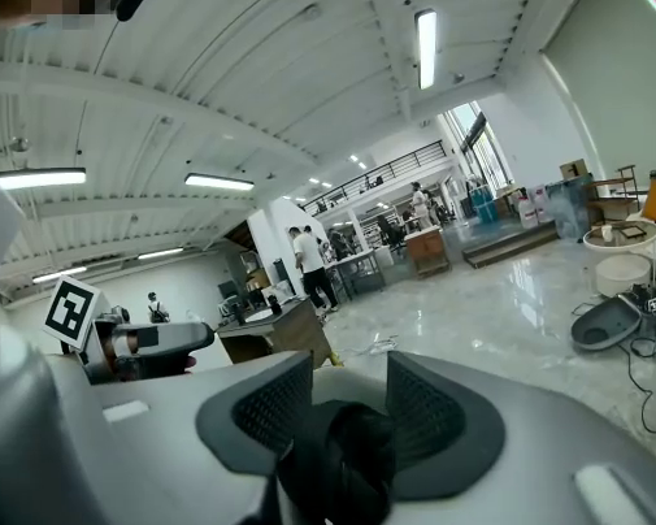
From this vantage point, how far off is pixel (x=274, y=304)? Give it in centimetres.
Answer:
About 144.0 centimetres.
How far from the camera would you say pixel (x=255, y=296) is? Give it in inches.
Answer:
About 186.1 inches.
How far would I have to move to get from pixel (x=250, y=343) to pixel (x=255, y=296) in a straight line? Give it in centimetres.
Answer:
About 307.9 centimetres.
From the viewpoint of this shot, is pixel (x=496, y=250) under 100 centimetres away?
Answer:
Nope.
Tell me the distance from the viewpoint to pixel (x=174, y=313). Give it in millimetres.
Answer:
About 4633 millimetres.
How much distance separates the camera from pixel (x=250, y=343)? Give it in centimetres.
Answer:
About 182.2 centimetres.
